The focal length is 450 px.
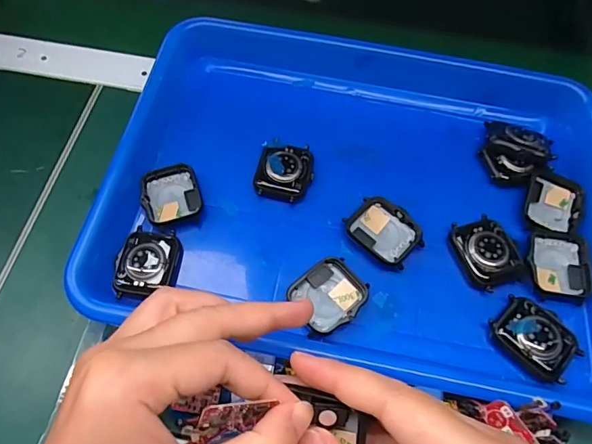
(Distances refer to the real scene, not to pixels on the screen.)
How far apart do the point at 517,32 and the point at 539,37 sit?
0.093m

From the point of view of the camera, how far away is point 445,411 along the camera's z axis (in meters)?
0.158

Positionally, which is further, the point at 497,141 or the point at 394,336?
the point at 497,141

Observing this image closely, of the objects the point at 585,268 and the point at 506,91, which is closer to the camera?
the point at 585,268

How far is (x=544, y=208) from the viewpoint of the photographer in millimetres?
319

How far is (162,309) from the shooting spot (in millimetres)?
194

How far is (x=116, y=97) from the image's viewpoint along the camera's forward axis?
1.245 ft

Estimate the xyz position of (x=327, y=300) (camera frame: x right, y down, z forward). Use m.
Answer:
(0.019, 0.048, 0.277)

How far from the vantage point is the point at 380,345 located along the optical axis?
10.59 inches

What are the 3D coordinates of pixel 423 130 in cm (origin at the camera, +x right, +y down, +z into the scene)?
(9.5, -6.9, 34.8)

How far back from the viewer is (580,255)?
11.86 inches

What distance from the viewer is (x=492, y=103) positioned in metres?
0.370

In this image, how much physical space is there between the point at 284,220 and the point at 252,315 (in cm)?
12.1

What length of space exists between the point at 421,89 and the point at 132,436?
324 millimetres

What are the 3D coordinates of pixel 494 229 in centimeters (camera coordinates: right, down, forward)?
(12.6, 0.5, 29.8)

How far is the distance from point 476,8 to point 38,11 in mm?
1793

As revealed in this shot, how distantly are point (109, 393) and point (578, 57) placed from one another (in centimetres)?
217.3

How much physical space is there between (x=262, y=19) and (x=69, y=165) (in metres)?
2.056

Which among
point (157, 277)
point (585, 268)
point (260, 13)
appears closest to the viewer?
point (157, 277)

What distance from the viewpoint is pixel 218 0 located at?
1927 mm

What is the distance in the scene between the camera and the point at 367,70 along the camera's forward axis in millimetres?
360

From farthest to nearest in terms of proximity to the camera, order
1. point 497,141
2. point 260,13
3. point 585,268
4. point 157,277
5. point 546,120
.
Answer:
1. point 260,13
2. point 546,120
3. point 497,141
4. point 585,268
5. point 157,277

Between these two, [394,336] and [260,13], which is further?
[260,13]
